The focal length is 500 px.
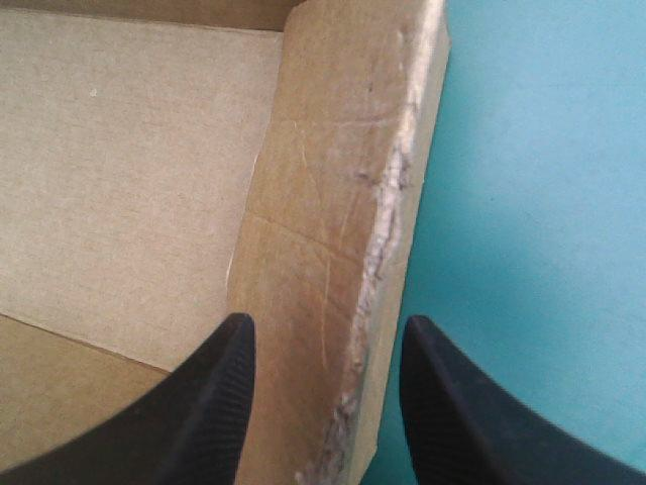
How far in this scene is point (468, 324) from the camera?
0.708 feet

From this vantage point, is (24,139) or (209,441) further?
(24,139)

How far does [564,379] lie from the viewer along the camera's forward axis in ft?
0.67

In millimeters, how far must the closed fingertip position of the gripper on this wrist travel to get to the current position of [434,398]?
36

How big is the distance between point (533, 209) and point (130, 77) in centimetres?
20.4

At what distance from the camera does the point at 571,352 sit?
20.4 centimetres

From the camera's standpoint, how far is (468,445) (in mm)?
72

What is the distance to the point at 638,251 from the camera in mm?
199

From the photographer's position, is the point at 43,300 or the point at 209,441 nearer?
the point at 209,441

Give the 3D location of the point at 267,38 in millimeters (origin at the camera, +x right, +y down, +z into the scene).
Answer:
(-26, -85, 237)

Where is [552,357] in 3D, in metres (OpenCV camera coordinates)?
(0.095, 0.057, 0.206)

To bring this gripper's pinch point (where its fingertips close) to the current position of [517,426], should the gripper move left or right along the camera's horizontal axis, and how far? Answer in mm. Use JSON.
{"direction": "right", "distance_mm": 28}

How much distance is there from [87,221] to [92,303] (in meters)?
0.04

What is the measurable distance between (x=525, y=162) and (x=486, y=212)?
0.086 ft

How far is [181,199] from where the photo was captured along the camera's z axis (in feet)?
0.82

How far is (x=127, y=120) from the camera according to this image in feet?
0.85

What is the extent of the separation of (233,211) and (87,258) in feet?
0.28

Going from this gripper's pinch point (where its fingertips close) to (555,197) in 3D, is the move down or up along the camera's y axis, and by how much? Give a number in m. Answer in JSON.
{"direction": "up", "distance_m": 0.041}

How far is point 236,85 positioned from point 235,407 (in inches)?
6.90

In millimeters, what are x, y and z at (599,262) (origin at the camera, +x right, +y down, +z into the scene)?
(112, 17, 203)

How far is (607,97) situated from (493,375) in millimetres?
123

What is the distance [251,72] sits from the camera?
0.785 feet

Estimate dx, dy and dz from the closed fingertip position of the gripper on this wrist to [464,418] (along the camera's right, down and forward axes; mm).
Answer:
(20, -2, -46)

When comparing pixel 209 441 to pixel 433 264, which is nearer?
pixel 209 441

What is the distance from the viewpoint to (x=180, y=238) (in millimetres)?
249
